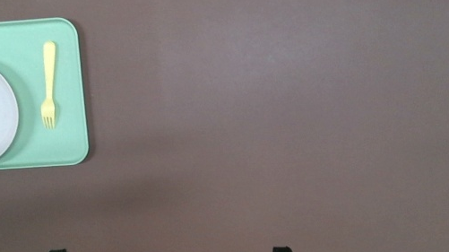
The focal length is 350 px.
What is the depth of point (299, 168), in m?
0.64
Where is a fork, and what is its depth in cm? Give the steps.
Position in the image: (49, 49)
Endpoints: (48, 41), (48, 128)
Size in the image = 128 - 41 = 87 px
Real size: about 15.7 cm
Distance from the camera = focal length * real size / size in the image = 350 * 15.7 / 87 = 63.2 cm
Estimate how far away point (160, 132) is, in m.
0.64
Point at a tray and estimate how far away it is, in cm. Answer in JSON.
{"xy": [9, 45], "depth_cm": 62.3}
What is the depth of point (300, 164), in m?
0.64
